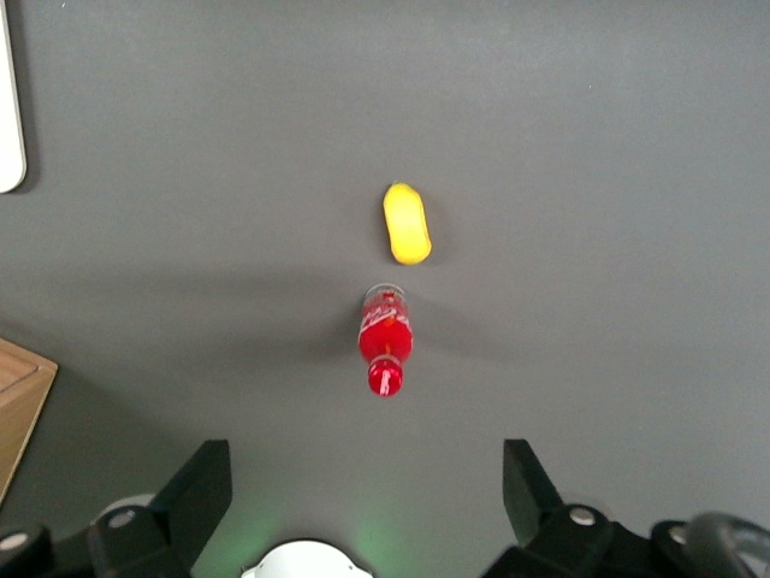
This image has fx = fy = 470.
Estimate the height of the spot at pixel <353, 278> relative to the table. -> about 0.0cm
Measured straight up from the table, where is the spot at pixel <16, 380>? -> about 4.9cm
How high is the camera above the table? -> about 51.0cm
